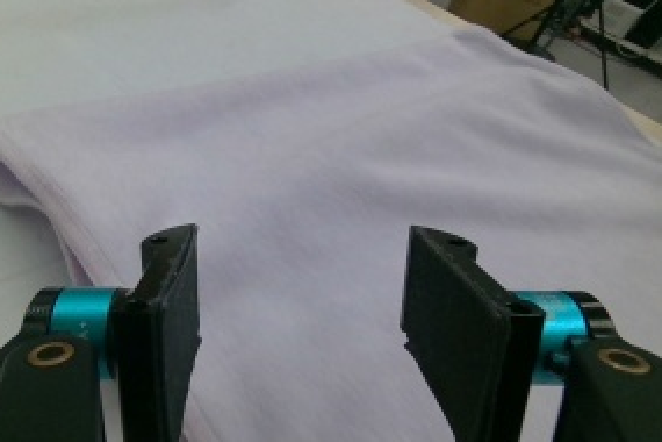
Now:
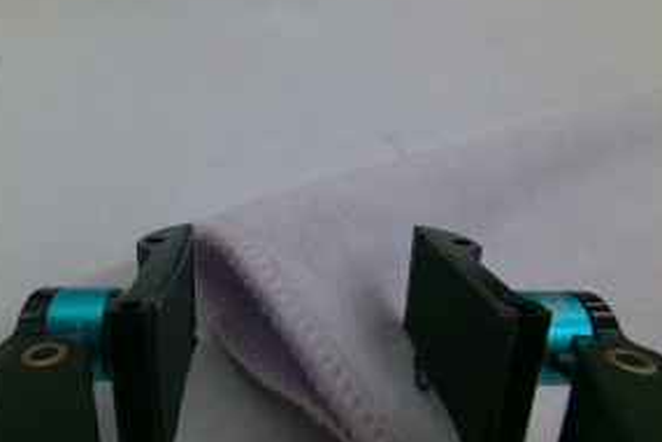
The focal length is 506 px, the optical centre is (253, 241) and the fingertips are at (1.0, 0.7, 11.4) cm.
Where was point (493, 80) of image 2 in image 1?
[224, 66]
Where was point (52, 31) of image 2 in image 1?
out of view
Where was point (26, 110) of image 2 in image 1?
out of view
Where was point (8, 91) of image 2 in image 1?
out of view
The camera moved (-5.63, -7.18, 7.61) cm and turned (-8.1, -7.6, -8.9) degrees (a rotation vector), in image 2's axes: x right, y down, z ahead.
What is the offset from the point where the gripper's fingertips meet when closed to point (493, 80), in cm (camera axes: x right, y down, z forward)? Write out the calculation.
In image 1: (224, 66)
Lens distortion: small
Without the rotation = (224, 66) rotated by (8.1, 7.6, 8.9) degrees = (327, -17)
Shift in x = 327 - 493 = -166 px
Pixels from centre = 327 - 253 = 74 px
Depth = (focal length * move right - pixels from centre * move ahead) / shift = (506 * (-5.63) - 74 * 7.61) / (-166) = (-2848.78 - 563.14) / (-166) = -3411.92 / (-166) = 20.6 cm
Right of the camera = (x - centre x) * depth / focal length = (493 - 253) * 20.6 / 506 = 9.8 cm
Down from the camera = (y - centre y) * depth / focal length = (80 - 241) * 20.6 / 506 = -6.6 cm
From the fingertips = (right, down, depth) - fingertips = (9.8, -6.6, 20.6) - (1.0, 0.7, 11.4) = (8.8, -7.3, 9.2) cm
Between the fingers? no
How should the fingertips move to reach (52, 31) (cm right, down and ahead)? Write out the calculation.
In image 1: out of view, so can't triangulate
Depth by eye ≈ 15.8 cm
Right of the camera = (x - centre x) * depth / focal length = (52 - 253) * 15.8 / 506 = -6.3 cm
Down from the camera = (y - centre y) * depth / focal length = (31 - 241) * 15.8 / 506 = -6.6 cm
From the fingertips = (right, down, depth) - fingertips = (-6.3, -6.6, 15.8) - (1.0, 0.7, 11.4) = (-7.3, -7.3, 4.4) cm
Between the fingers? no
